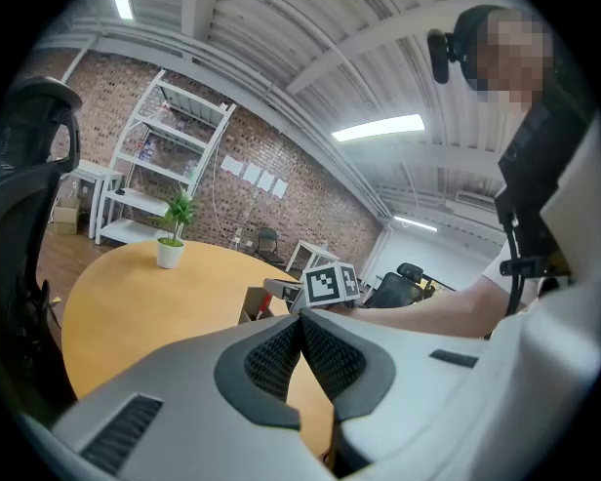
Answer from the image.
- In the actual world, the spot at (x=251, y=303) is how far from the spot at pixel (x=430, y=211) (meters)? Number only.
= 4.0
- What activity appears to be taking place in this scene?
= A person appears to be using hand-held grippers to handle a small box at a round table.
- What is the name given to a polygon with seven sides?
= A heptagon
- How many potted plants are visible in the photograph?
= There is one potted plant visible.
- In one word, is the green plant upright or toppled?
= Upright
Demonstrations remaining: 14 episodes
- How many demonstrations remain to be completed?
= 14 episodes
